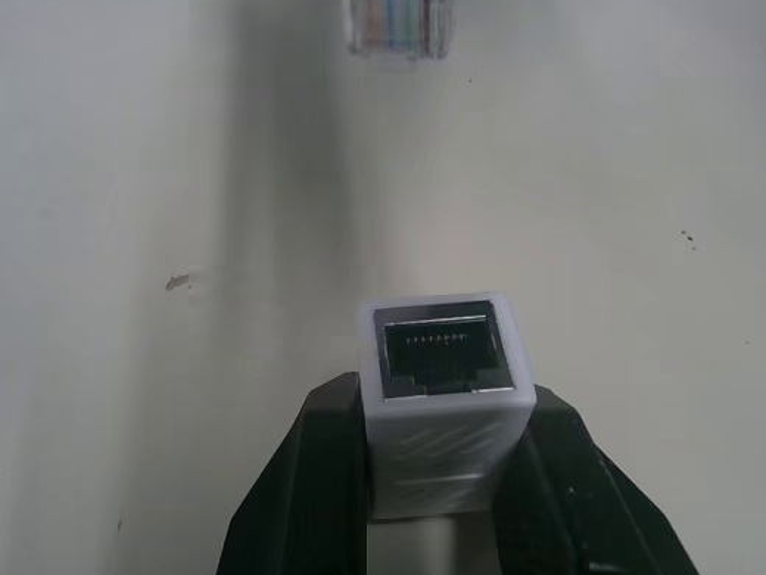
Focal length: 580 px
**How far away from the viewer does the white coupler at 444,372 sit?**
2.9 inches

**Do you know how wide the white coupler at 444,372 is?**
0.8 inches

